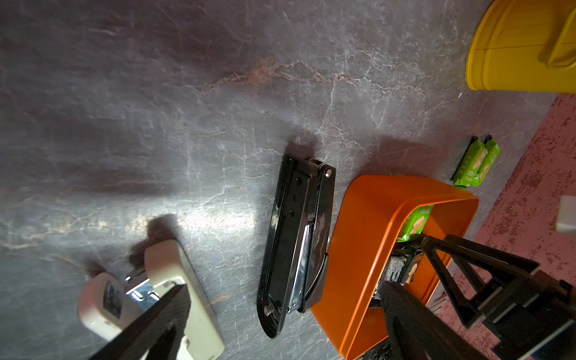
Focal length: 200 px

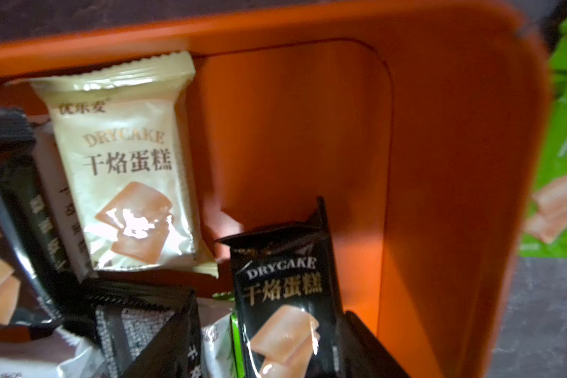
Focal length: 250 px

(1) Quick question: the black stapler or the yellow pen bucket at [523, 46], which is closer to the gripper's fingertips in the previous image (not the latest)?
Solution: The black stapler.
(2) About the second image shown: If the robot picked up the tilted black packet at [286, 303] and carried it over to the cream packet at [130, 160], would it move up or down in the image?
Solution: Up.
